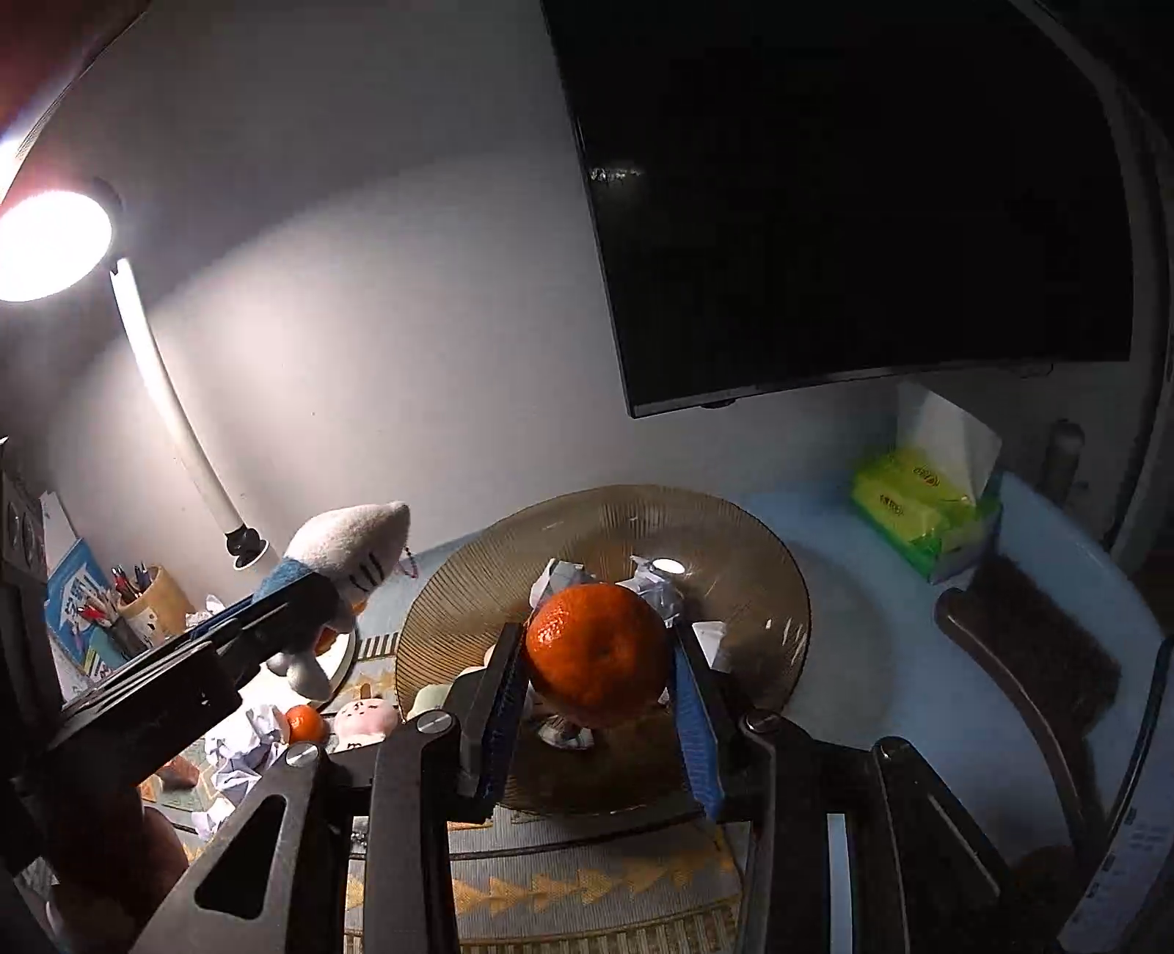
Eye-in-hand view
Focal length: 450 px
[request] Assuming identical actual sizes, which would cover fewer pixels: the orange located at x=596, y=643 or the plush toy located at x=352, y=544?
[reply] the plush toy
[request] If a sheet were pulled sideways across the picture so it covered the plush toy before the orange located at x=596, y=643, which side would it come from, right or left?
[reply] left
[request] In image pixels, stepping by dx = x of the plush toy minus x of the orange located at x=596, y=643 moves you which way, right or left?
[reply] left
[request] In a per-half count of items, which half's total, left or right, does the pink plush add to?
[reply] left
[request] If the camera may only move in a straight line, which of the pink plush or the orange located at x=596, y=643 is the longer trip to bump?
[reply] the pink plush
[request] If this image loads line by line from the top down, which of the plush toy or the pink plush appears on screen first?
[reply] the plush toy
